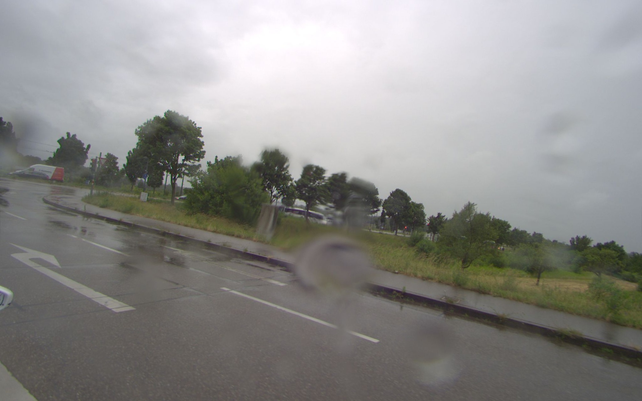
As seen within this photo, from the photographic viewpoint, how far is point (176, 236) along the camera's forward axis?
11.8 m

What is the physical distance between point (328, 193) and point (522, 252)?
102 ft

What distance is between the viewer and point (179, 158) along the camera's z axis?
36.2 m

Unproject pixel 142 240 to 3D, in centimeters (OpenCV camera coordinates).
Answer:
(-566, 93, 1038)

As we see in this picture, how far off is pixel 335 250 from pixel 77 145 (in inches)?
2621

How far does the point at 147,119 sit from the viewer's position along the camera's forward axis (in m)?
33.3

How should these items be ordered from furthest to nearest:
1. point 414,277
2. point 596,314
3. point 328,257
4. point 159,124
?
point 159,124, point 328,257, point 414,277, point 596,314

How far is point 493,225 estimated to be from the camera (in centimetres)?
3584

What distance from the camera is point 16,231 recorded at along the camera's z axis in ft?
27.6

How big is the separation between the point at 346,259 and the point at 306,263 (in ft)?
7.02

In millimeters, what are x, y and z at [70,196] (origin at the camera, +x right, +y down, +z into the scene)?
(-19497, -942, 25524)

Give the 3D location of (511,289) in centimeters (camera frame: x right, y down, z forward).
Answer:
(538, 219, 938)

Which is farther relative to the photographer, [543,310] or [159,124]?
[159,124]

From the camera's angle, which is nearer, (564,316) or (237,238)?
(564,316)

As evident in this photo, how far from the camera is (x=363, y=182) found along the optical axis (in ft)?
226

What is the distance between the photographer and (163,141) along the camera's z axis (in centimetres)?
3471

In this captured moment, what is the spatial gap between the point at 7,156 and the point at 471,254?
2814 inches

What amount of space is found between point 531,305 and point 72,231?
12.7 m

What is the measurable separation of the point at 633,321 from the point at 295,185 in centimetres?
4903

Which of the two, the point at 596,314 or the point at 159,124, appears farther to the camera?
the point at 159,124

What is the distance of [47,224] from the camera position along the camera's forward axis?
409 inches

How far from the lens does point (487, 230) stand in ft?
111

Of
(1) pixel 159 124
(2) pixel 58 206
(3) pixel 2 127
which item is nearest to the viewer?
(2) pixel 58 206
